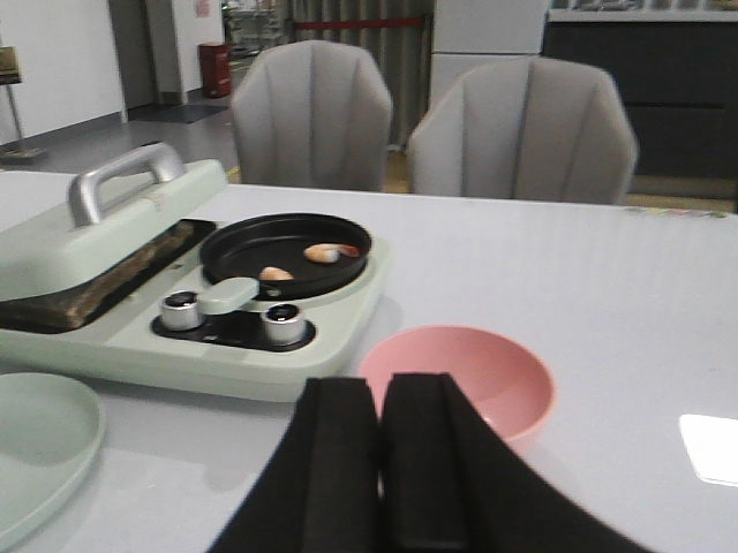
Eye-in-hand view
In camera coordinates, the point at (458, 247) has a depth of 73 cm.
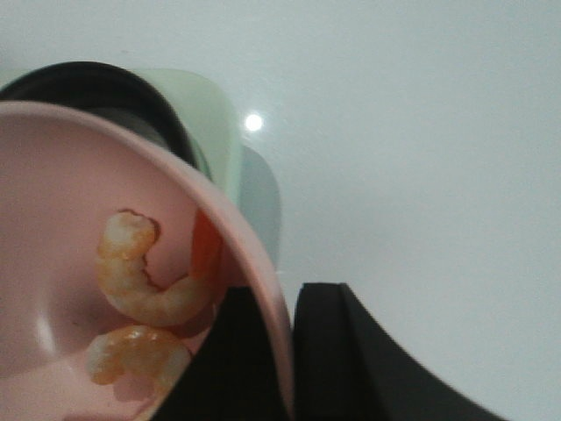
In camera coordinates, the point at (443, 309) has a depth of 26 cm.
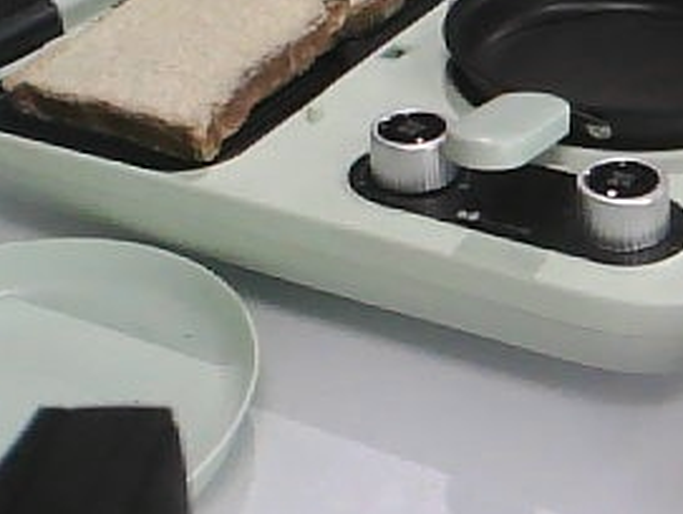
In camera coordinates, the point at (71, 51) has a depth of 54 cm.
